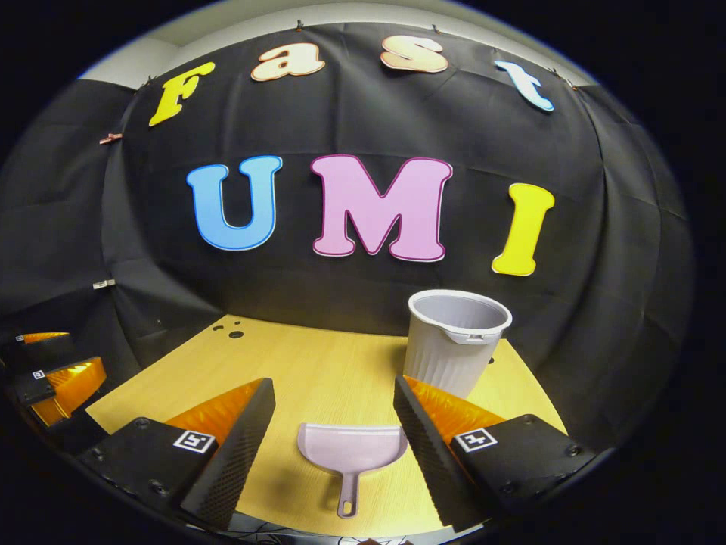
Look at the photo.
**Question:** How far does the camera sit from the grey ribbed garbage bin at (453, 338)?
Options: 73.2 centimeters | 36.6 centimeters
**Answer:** 36.6 centimeters

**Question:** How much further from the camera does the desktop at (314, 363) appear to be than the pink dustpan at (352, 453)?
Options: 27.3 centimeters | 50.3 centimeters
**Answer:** 27.3 centimeters

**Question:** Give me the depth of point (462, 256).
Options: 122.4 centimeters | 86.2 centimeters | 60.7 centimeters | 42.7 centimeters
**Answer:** 60.7 centimeters

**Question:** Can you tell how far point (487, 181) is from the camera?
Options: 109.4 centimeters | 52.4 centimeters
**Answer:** 52.4 centimeters

